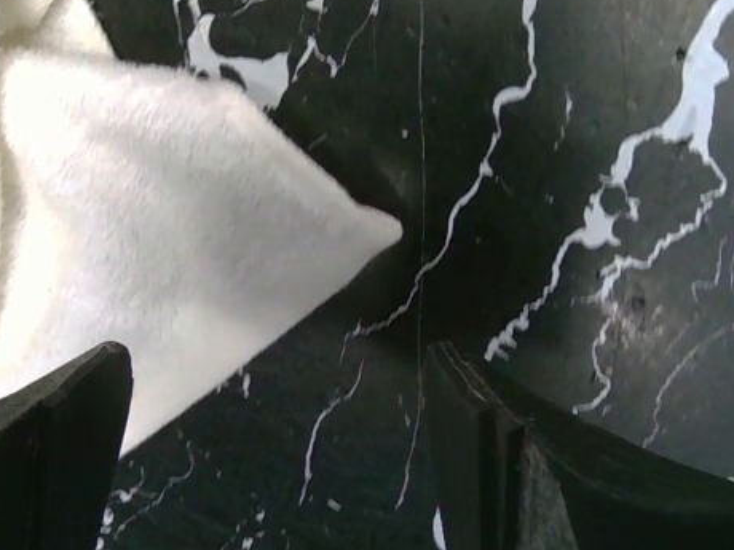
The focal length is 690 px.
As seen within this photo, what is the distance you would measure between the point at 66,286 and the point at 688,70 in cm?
16.4

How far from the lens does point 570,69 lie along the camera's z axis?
0.154 m

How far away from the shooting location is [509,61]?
156 millimetres

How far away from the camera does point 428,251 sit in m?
0.175

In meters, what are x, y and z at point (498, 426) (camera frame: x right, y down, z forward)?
(0.018, 0.021, 0.097)

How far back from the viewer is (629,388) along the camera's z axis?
17.7 cm

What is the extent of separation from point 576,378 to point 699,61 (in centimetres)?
7.8

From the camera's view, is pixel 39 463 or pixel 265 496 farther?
pixel 265 496

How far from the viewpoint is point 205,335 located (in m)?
0.194

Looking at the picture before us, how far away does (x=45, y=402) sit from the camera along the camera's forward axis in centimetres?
10.0

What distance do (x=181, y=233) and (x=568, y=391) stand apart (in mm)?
108

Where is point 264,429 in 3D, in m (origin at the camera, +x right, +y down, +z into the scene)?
(-0.031, 0.046, 0.205)

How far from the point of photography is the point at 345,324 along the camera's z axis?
0.187 metres

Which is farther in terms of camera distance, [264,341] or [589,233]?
[264,341]

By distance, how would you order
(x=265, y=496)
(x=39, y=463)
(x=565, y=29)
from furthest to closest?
(x=265, y=496) > (x=565, y=29) > (x=39, y=463)

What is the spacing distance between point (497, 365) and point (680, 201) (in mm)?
58

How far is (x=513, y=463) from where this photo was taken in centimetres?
9.1
